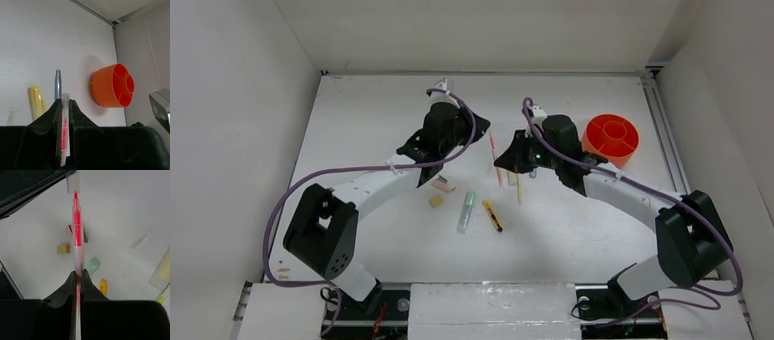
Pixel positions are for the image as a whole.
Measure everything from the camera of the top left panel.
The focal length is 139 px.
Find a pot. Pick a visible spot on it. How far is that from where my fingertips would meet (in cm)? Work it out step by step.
Where the fingertips would meet: at (66, 102), depth ≈ 14.9 cm
Pot: at (105, 86), depth ≈ 43.3 cm
Ahead = object depth − fingertip depth = 43.3 − 14.9 = 28.4 cm
Right of the fingertips ≈ 10.8 cm
Down from the fingertips ≈ -1.6 cm
Total distance = √(ahead² + right² + down²) = √(28.4² + 10.8² + (-1.6)²) = 30.4 cm
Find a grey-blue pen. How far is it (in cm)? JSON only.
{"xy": [57, 83], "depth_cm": 38.1}
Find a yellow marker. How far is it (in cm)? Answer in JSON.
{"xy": [35, 102], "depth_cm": 31.6}
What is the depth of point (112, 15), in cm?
65.2
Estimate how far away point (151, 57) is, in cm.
65.5
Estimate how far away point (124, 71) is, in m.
0.499
